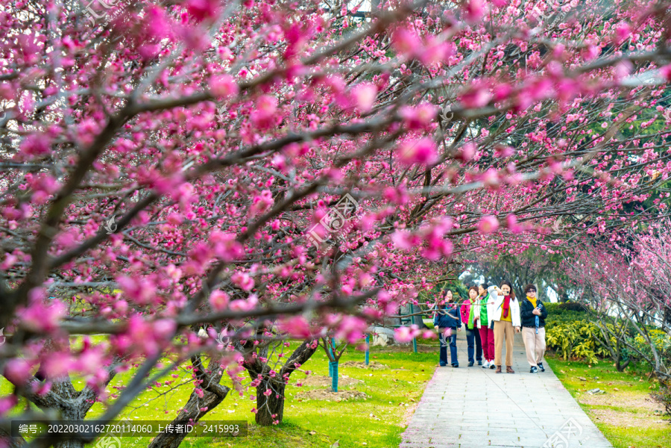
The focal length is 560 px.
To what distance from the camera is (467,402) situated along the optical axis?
10.4 metres

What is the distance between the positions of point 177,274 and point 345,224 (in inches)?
98.2

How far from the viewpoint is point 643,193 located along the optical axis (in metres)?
7.43

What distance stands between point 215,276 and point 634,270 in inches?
620

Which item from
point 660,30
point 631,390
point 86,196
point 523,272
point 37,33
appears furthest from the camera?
point 523,272

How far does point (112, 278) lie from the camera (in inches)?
183

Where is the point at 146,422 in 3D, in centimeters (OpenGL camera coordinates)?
(-272, -285, -799)

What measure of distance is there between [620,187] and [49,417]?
297 inches

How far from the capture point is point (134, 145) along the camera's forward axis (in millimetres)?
4047

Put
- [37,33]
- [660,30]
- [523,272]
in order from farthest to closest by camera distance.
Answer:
[523,272] > [660,30] > [37,33]

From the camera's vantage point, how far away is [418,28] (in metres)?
6.01

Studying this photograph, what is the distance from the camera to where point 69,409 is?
197 inches

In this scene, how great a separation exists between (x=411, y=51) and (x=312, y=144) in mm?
448

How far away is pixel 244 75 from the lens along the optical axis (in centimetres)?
480

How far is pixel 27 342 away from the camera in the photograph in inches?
53.4

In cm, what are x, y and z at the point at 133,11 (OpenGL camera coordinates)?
(-107, 112, -292)

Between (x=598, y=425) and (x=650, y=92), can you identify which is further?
(x=598, y=425)

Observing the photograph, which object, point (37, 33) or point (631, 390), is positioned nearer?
point (37, 33)

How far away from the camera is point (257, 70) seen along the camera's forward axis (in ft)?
18.5

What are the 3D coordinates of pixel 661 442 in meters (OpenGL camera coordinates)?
(4.61, -3.08, -7.85)

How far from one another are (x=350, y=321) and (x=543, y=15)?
222 inches

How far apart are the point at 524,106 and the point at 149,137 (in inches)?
180

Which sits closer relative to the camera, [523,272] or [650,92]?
[650,92]
